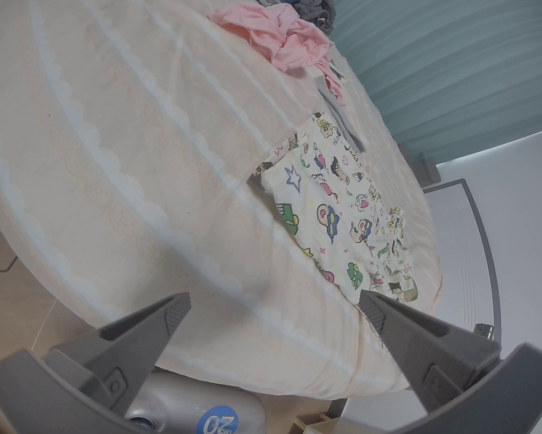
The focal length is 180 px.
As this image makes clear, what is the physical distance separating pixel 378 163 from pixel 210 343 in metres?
0.67

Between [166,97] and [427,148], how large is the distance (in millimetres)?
2035

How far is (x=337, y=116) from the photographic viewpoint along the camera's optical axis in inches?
15.77

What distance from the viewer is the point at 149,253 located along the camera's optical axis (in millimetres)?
118

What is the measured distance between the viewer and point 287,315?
0.19m

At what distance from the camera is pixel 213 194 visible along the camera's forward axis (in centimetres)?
16.1

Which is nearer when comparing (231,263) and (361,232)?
(231,263)

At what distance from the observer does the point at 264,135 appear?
22.1cm

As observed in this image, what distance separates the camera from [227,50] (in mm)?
207

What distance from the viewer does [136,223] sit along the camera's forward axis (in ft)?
0.38

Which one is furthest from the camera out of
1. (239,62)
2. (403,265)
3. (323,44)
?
(403,265)

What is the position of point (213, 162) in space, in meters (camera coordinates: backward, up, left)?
(-0.167, 0.053, 0.056)

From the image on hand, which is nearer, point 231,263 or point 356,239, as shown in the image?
point 231,263

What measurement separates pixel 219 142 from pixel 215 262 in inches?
4.70

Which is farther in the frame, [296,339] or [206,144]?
[296,339]

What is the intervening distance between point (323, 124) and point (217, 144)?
0.25m

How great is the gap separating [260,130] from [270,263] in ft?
0.54

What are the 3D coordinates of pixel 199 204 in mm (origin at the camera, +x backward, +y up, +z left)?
(-150, 10, 62)

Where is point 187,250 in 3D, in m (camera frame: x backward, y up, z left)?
(-0.137, -0.027, 0.067)

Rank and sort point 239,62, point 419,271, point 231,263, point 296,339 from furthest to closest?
point 419,271, point 239,62, point 296,339, point 231,263

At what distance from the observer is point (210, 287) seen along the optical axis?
0.14 metres

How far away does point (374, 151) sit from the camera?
0.57 m

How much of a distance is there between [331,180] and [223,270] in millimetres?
241
